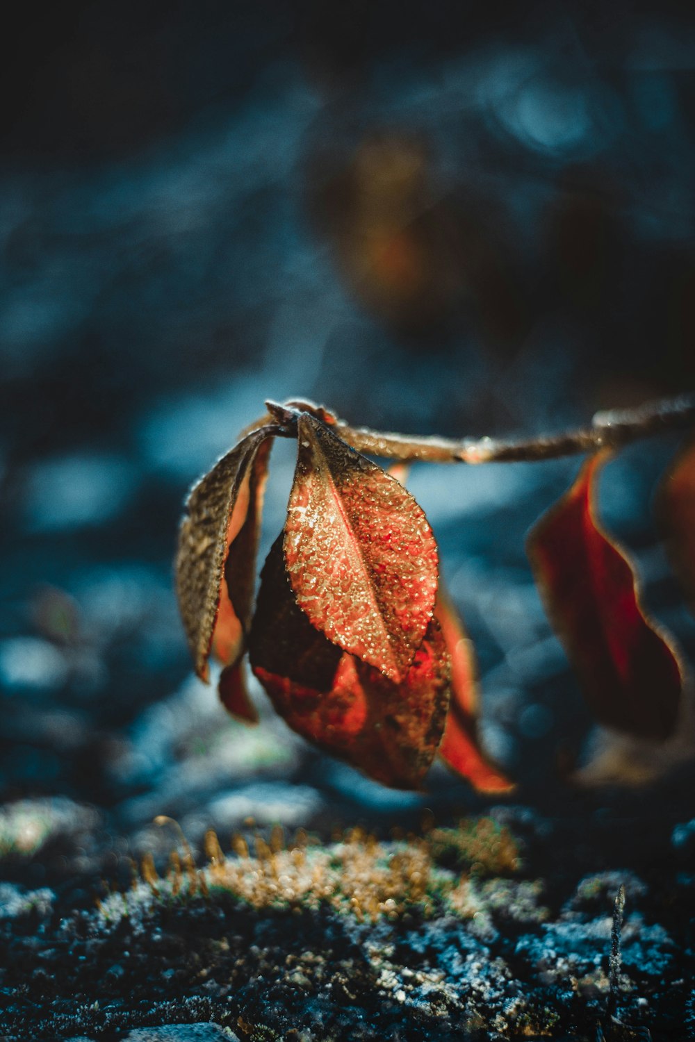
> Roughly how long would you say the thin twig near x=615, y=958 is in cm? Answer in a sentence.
Tip to tip, the thin twig near x=615, y=958 measures about 1.9 cm.
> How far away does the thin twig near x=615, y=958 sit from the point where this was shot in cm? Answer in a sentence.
The thin twig near x=615, y=958 has a depth from the camera of 11.5 cm.
